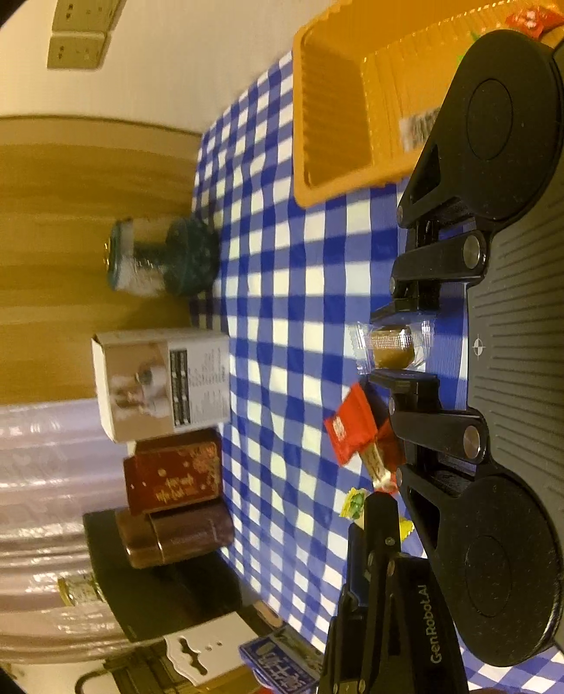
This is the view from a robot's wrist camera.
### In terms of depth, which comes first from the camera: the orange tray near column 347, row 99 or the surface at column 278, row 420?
orange tray near column 347, row 99

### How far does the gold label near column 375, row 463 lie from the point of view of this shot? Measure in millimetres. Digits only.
235

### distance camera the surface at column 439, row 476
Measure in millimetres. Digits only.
73

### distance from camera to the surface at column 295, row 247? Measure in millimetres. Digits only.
334

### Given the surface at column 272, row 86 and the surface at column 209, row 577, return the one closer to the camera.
surface at column 272, row 86

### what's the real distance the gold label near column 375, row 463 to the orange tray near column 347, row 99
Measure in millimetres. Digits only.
315

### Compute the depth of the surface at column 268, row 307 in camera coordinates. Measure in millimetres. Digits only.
380

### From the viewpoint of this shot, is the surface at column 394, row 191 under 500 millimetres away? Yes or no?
Yes

